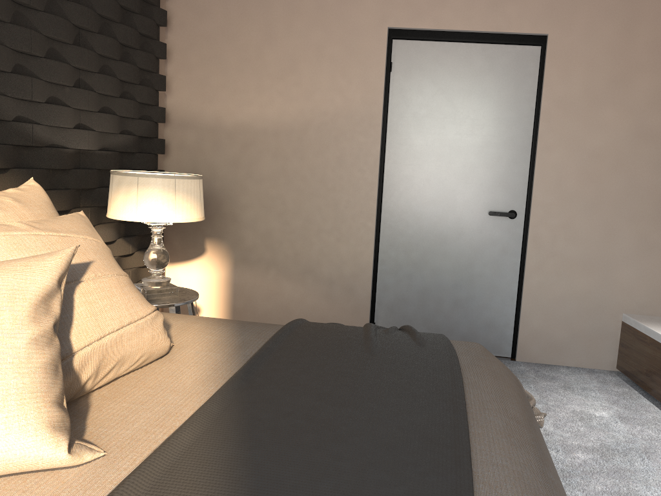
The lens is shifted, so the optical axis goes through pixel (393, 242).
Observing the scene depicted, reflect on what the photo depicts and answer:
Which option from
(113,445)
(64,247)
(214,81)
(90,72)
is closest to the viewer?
(113,445)

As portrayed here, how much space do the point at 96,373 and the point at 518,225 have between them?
2.85 m

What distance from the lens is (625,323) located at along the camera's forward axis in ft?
11.9

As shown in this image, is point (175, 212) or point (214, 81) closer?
point (175, 212)

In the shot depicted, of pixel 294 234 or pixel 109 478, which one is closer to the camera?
pixel 109 478

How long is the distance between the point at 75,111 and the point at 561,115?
2.73 m

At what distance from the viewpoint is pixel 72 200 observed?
283 cm

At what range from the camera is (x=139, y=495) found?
0.95 metres

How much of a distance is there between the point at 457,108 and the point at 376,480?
9.66ft

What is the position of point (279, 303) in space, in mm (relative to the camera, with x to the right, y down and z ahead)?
(-782, 418, 3899)

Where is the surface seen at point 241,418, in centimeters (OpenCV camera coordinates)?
(-34, 39, 126)

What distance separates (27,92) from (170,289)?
1092mm

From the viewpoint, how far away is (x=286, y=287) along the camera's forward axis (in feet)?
12.7

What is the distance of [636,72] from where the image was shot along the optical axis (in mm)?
3471

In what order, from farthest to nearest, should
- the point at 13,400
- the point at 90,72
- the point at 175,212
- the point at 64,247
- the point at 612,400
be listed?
the point at 612,400 > the point at 90,72 > the point at 175,212 > the point at 64,247 > the point at 13,400

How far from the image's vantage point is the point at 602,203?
11.8ft

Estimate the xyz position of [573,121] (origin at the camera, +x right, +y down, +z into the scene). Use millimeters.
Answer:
(1128, -757, 3546)

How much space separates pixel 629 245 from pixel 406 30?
77.7 inches

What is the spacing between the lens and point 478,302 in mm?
3801

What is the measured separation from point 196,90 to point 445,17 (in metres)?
1.70

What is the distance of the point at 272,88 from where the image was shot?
372 centimetres

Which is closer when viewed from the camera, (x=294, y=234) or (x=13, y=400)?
(x=13, y=400)

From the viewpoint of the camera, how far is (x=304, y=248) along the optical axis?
383 cm
